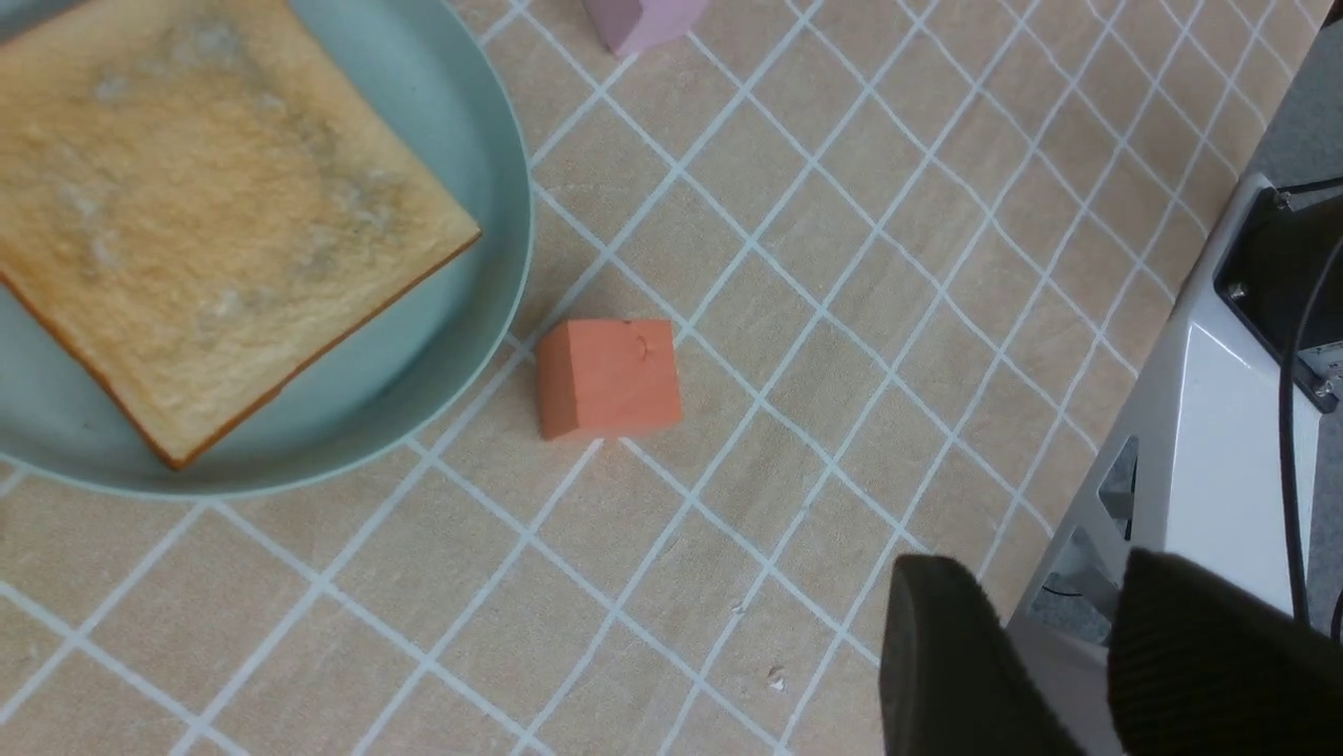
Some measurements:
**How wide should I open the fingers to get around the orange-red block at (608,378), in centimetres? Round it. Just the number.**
5

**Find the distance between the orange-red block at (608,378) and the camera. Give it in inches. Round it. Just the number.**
12

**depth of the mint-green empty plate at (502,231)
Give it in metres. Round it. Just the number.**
0.32

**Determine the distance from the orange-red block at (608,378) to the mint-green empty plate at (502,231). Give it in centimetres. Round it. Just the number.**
6

